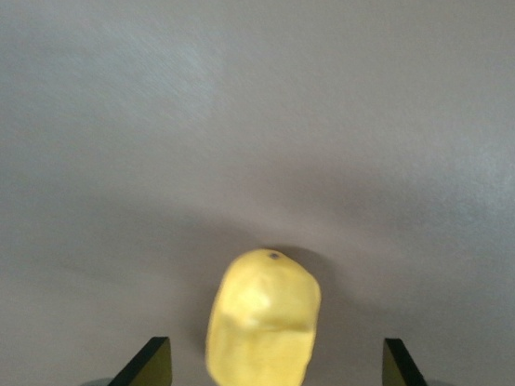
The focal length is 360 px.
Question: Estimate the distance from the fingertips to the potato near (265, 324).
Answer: 2 centimeters

